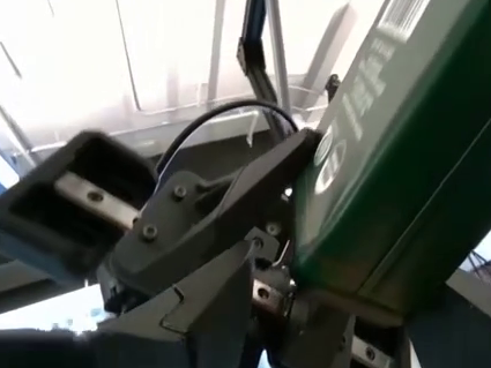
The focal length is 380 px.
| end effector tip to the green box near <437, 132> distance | 5.9 cm. |
